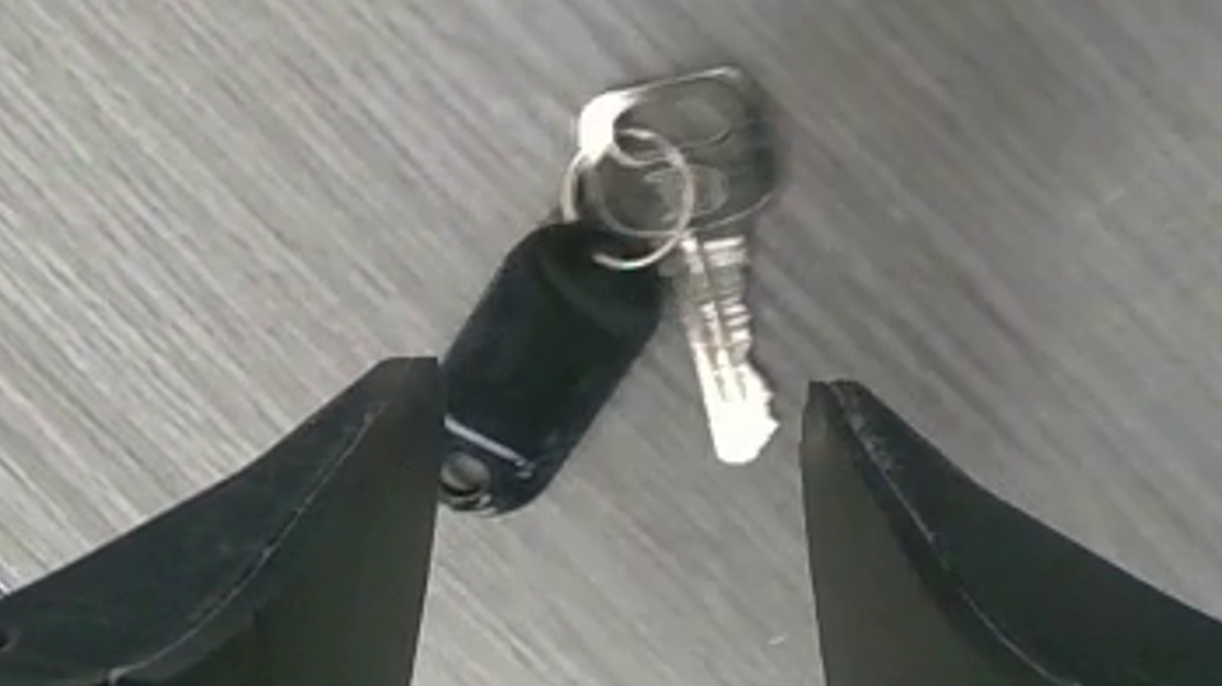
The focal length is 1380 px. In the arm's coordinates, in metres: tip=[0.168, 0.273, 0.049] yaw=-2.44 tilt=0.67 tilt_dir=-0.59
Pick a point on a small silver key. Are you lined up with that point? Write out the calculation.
Small silver key: pixel (677, 155)
Spot straight below the gripper: (671, 324)
Error right in the image ≈ 0.001 m
Error up in the image ≈ 0.023 m
Image right, in the arm's axes = (cos(yaw), sin(yaw)) = (cos(-2.44), sin(-2.44)) = (-0.764, -0.645)
Image up, in the arm's axes = (-sin(yaw), cos(yaw)) = (0.645, -0.764)
Move = error right × image right + error up × image up = 0.001 × (-0.764, -0.645) + 0.023 × (0.645, -0.764) = (0.014, -0.018) m
New position = tip + move = (0.168, 0.273) + (0.014, -0.018) = (0.182, 0.255) m
Length of the move = √(0.014² + (-0.018)²) = 0.023 m
Lined up (within 0.02 m)? 0.023 ≥ 0.02, so no
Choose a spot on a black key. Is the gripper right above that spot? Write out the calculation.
Black key: pixel (558, 323)
Spot straight below the gripper: (671, 324)
Error right in the image ≈ -0.014 m
Error up in the image ≈ 0.001 m
Image right, in the arm's axes = (cos(yaw), sin(yaw)) = (cos(-2.44), sin(-2.44)) = (-0.764, -0.645)
Image up, in the arm's axes = (-sin(yaw), cos(yaw)) = (0.645, -0.764)
Move = error right × image right + error up × image up = -0.014 × (-0.764, -0.645) + 0.001 × (0.645, -0.764) = (0.011, 0.008) m
New position = tip + move = (0.168, 0.273) + (0.011, 0.008) = (0.179, 0.281) m
Length of the move = √(0.011² + 0.008²) = 0.014 m
Lined up (within 0.02 m)? 0.014 < 0.02, so yes
